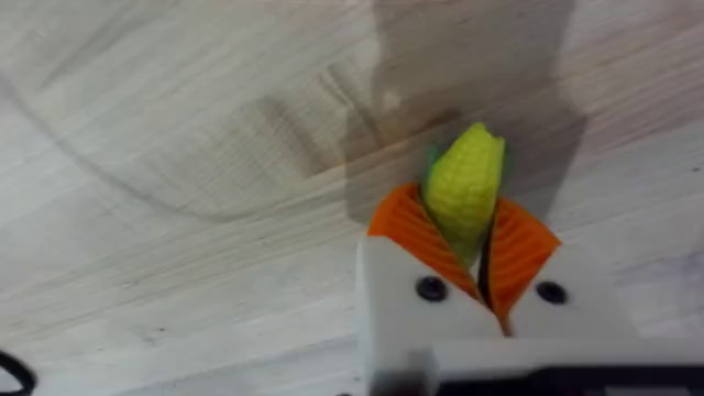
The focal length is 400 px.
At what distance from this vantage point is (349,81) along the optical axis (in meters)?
0.18

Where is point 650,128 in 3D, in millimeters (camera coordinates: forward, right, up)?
(185, 139, 34)

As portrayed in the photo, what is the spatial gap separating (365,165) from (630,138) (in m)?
0.13

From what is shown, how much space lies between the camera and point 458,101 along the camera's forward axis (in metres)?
0.18

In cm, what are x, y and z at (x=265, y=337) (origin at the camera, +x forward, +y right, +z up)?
(28.3, -5.9, -9.5)

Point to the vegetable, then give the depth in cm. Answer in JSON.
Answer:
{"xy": [465, 183], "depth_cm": 18.0}

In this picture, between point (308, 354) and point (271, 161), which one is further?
point (308, 354)

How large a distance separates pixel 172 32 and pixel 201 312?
0.592ft

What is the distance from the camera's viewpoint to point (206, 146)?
204 millimetres

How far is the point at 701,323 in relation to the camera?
0.837 feet

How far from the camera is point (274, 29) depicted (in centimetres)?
17.0

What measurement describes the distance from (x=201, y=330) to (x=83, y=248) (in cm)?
9.4

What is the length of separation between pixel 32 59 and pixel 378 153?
0.17 meters

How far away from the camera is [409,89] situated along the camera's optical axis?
18.1 cm

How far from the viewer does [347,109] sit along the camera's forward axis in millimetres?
188

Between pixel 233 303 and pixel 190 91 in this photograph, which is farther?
pixel 233 303

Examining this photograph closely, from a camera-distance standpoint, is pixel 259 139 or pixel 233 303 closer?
pixel 259 139

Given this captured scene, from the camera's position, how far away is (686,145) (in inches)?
7.44
